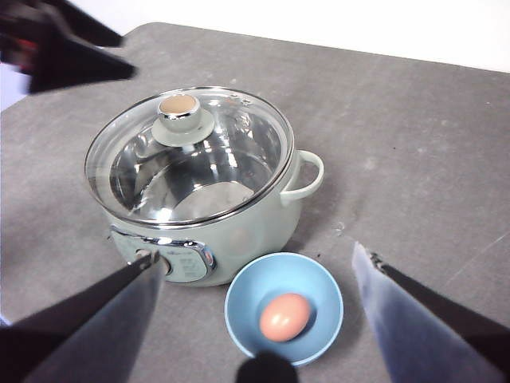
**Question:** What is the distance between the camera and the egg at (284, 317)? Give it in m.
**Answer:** 0.375 m, roughly.

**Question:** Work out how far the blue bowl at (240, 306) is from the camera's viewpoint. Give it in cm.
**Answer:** Depth: 39.4 cm.

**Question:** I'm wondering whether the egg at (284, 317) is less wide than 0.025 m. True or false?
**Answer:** false

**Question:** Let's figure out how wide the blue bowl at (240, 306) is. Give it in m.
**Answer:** Best guess: 0.120 m.

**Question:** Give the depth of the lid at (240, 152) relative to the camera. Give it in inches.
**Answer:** Around 19.7 in.

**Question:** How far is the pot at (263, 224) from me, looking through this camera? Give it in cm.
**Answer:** Estimated at 38.3 cm.

